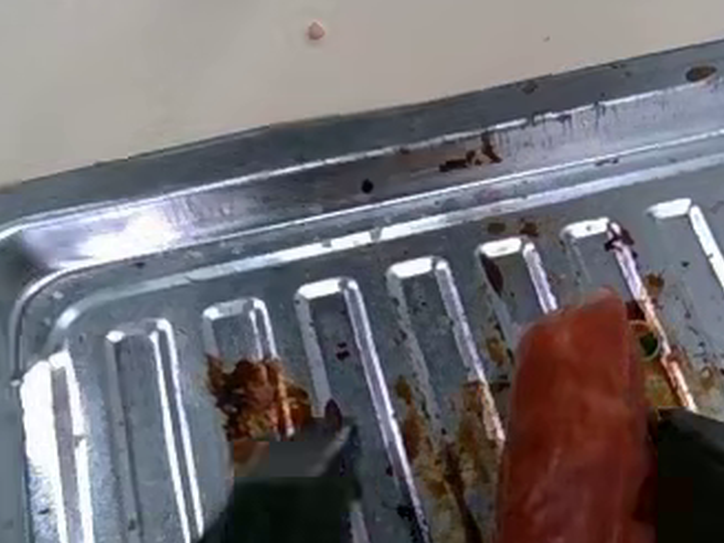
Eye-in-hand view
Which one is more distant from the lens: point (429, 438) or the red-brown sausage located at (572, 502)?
point (429, 438)

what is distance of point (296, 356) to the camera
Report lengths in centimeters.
about 12.3 centimeters

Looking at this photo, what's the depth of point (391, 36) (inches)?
about 6.2 inches

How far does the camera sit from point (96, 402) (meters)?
about 0.122 meters

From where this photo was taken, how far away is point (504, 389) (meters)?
about 0.118 meters

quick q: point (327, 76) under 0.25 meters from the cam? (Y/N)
Y

